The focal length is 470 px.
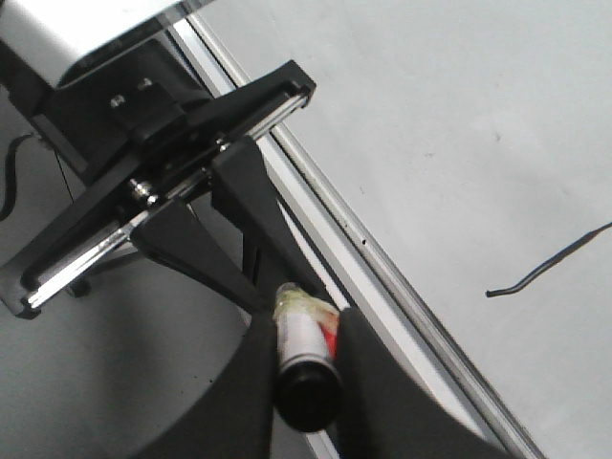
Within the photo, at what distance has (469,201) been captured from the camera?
9.46 inches

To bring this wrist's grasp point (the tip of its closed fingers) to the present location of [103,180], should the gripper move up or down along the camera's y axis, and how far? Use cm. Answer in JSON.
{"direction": "up", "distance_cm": 4.6}

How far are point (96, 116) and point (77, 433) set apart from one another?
101.2cm

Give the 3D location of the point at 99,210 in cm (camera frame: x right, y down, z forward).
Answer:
(-7.8, -0.3, 17.6)

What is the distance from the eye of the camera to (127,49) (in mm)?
151

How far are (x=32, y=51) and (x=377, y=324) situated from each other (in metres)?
0.287

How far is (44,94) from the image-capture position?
7.04 inches

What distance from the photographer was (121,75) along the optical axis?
179 millimetres

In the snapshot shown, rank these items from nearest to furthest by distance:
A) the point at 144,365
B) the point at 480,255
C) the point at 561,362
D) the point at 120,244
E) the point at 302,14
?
the point at 120,244 < the point at 561,362 < the point at 480,255 < the point at 302,14 < the point at 144,365

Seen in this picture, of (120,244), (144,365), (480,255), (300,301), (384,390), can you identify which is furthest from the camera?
(144,365)

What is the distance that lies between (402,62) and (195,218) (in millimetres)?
145

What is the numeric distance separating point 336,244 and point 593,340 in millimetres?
215

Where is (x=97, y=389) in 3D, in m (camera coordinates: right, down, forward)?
(-0.467, 0.373, 1.037)

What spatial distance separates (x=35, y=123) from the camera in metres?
0.189

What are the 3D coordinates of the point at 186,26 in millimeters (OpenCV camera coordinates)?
(-145, -228, 556)

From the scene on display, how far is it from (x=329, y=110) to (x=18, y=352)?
107.0 cm

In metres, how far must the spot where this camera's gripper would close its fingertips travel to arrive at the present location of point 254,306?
0.066

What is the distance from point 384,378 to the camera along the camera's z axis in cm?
8.1

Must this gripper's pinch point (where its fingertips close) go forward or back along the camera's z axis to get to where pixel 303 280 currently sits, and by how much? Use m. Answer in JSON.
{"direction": "forward", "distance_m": 0.065}

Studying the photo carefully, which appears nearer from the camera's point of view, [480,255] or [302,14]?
[480,255]

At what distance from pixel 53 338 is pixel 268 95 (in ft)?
3.654

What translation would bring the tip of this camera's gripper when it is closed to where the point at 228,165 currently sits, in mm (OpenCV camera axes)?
(-33, -53, 70)

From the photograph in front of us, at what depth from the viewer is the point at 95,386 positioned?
1.040 metres

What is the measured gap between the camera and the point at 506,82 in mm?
201

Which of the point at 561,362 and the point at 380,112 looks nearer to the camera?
the point at 561,362

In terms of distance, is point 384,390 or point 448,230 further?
point 448,230

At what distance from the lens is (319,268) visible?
0.439 metres
